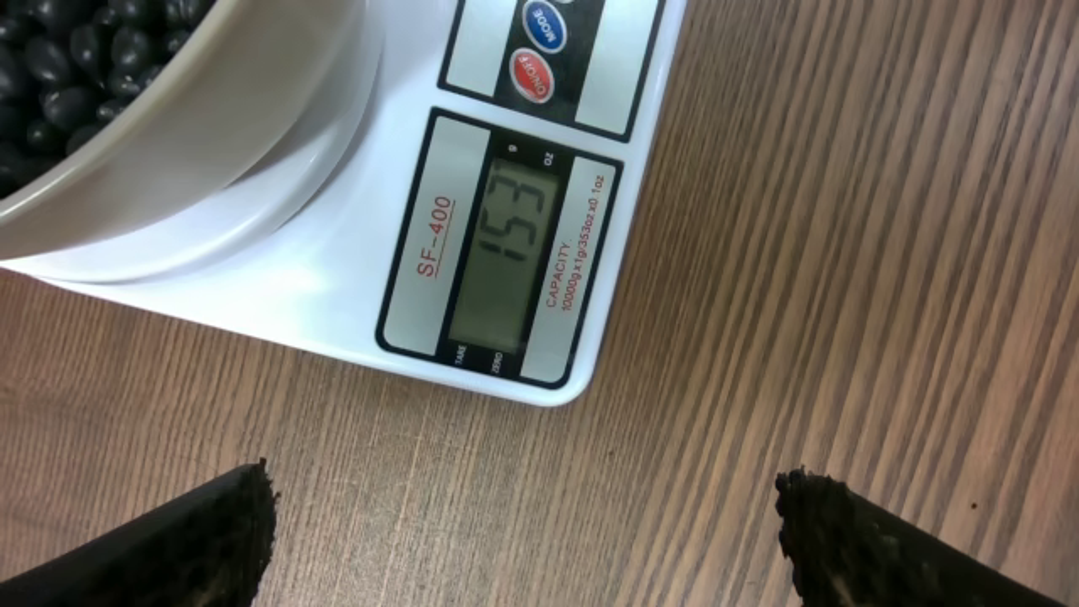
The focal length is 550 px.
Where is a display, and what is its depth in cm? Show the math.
Position in the image: (496, 297)
Edges: (482, 347), (526, 167)
Size in pixels = √((526 - 482)² + (347 - 167)²) = 185 px
True size ≈ 5.2 cm
Distance = focal length · true size / size in pixels = 550 · 5.2 / 185 = 15.5 cm
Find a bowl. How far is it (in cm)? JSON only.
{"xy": [226, 98], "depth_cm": 8.0}
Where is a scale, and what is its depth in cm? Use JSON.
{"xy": [407, 252], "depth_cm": 15.0}
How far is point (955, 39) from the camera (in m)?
0.17
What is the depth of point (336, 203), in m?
0.15
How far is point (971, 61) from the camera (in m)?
0.17
